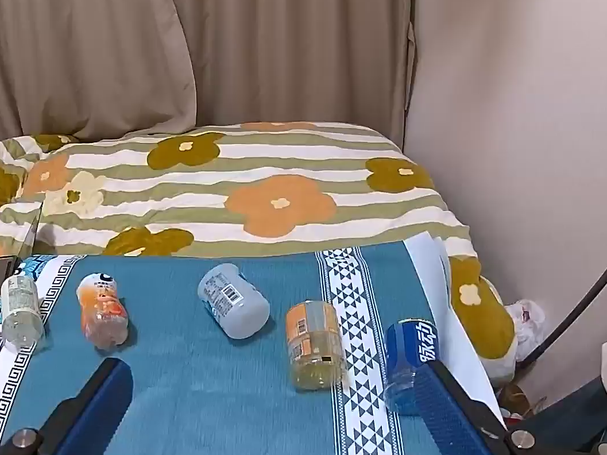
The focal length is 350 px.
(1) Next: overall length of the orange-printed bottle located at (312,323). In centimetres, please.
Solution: 9.7
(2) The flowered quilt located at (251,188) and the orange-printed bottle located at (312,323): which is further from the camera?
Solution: flowered quilt
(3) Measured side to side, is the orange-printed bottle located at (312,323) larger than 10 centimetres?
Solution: No
